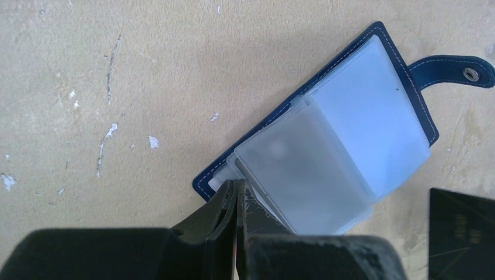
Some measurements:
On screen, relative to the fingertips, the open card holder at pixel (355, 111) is higher.
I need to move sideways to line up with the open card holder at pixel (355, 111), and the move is 7 centimeters right.
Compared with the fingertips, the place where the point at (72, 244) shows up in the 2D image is lower.
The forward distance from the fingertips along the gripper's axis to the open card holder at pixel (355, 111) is 4 centimeters.
